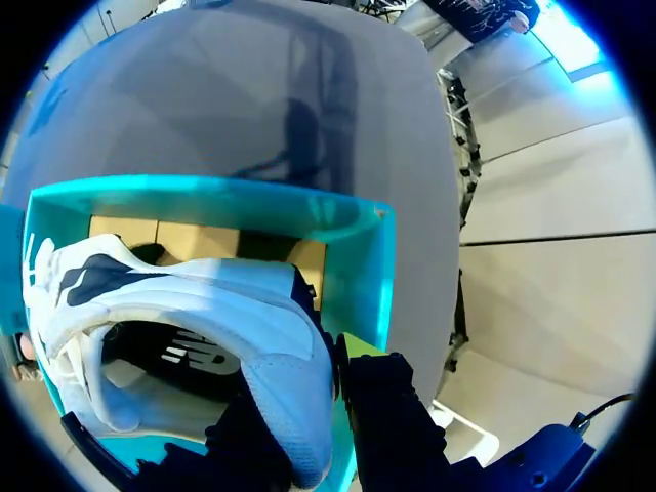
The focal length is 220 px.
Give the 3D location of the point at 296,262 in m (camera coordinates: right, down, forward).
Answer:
(-0.034, 0.014, 0.249)

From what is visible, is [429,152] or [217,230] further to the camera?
[429,152]

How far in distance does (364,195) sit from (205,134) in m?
0.23

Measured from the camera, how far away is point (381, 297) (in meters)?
0.12

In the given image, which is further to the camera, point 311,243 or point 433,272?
point 433,272

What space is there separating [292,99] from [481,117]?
1903mm

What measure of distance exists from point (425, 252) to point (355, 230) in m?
0.19

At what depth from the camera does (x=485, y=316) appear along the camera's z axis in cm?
97.6

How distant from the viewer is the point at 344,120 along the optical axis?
279 millimetres

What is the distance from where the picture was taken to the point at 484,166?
1260 mm

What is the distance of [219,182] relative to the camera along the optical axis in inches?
4.10

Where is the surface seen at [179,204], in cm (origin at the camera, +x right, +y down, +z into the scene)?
(-10.8, -3.4, 13.1)

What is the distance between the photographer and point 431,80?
344 millimetres

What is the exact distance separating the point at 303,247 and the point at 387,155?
18.7cm

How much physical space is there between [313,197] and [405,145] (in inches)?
10.67

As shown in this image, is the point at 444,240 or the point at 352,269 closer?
the point at 352,269

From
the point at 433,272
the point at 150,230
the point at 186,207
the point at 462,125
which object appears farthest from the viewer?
the point at 462,125

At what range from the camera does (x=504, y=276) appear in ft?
2.67

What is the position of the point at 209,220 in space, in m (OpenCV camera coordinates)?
(-0.116, -0.030, 0.193)

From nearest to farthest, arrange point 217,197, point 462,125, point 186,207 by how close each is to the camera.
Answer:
point 217,197 → point 186,207 → point 462,125

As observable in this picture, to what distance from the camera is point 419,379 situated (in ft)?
0.97

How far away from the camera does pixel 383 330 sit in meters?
0.12

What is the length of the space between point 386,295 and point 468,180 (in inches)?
68.34
